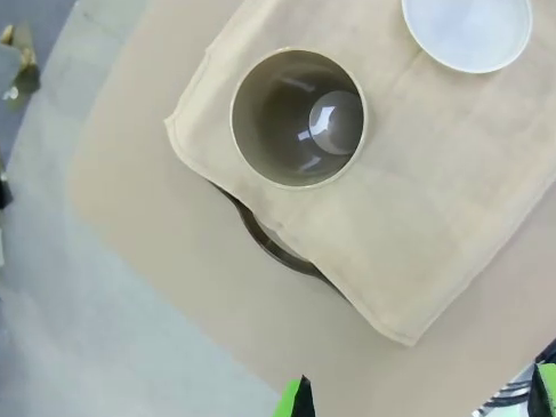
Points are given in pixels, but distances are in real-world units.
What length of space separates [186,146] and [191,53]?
0.103m

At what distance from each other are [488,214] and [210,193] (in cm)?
28.6

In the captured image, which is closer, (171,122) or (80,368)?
(171,122)

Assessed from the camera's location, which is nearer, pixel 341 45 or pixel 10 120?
pixel 341 45

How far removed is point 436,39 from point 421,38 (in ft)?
0.041

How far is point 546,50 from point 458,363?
33.6cm

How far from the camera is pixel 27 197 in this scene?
1.586 metres

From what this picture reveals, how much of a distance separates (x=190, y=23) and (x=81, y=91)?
1281 mm

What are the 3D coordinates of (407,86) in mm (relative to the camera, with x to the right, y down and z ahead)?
(121, -114, 363)

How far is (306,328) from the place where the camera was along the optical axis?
441 mm

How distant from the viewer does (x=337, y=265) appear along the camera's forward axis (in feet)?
1.341

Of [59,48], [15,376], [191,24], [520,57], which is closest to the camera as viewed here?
[520,57]

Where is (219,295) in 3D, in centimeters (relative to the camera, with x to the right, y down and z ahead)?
(-6.6, 9.9, 46.2)

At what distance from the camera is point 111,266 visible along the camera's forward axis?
1461 mm

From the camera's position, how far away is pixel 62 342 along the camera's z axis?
1.634 meters

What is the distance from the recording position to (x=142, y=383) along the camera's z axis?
151.5 centimetres

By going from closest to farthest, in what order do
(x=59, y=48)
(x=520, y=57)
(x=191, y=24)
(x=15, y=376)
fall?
(x=520, y=57), (x=191, y=24), (x=59, y=48), (x=15, y=376)

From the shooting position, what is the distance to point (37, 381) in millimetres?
1765

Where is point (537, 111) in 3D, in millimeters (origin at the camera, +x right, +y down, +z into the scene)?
(242, -92, 326)

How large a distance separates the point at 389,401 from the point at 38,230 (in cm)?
164.0

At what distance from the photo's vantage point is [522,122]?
33.4cm

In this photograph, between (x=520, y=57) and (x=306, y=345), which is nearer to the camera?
(x=520, y=57)

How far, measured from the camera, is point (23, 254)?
5.357 feet
